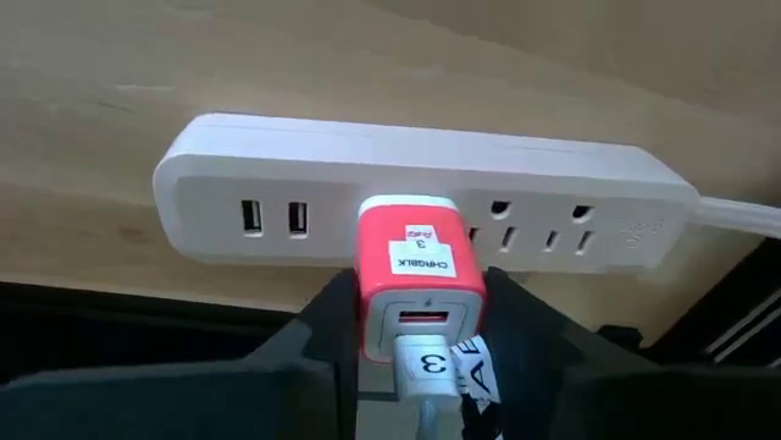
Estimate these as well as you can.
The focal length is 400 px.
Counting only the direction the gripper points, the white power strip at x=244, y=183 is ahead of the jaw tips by 0.6 cm.
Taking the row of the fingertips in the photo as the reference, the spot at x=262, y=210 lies above it.
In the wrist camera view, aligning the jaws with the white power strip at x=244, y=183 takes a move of 4.9 cm left and 2.8 cm up.
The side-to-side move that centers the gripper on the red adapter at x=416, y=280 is 0.5 cm left.
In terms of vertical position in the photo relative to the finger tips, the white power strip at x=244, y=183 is further up.
